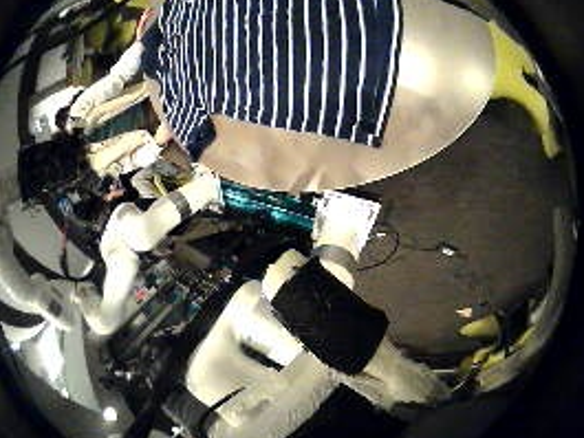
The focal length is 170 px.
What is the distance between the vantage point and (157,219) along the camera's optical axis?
351 mm

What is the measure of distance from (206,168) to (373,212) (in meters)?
0.51

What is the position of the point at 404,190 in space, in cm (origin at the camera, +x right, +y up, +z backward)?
(69.6, 16.7, -91.7)

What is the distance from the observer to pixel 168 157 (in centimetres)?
77.7

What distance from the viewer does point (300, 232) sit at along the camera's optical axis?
49.1 centimetres

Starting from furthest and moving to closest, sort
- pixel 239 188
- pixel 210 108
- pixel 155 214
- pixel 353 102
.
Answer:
pixel 239 188, pixel 155 214, pixel 210 108, pixel 353 102

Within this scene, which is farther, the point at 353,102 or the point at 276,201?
the point at 276,201

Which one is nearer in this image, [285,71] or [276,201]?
[285,71]

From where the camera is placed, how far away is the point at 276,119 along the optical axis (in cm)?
27.2

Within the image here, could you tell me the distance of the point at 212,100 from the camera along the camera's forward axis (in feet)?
0.91

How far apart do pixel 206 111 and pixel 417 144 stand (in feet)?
1.40

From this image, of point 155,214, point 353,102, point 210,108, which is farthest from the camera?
point 155,214

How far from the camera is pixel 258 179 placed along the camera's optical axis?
1.206 feet

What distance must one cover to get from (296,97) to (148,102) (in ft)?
3.14

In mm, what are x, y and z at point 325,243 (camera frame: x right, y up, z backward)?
(64, -47, -319)

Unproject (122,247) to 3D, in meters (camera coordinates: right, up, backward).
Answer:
(-0.436, -0.082, -0.295)

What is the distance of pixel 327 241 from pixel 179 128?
488mm

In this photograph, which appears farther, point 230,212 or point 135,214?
point 230,212

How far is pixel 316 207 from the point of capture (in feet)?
1.40

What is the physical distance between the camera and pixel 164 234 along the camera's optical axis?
37.5cm

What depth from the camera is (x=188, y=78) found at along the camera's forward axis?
25.6 centimetres

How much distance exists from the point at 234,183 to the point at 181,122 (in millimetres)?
243

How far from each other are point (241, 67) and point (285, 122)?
142mm
